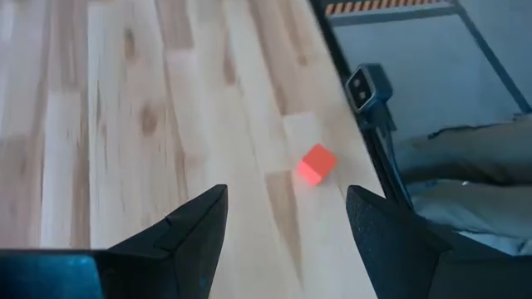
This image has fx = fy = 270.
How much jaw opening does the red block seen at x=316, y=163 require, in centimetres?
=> ~3.3 centimetres
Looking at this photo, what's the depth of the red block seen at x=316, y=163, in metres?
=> ~0.283 metres
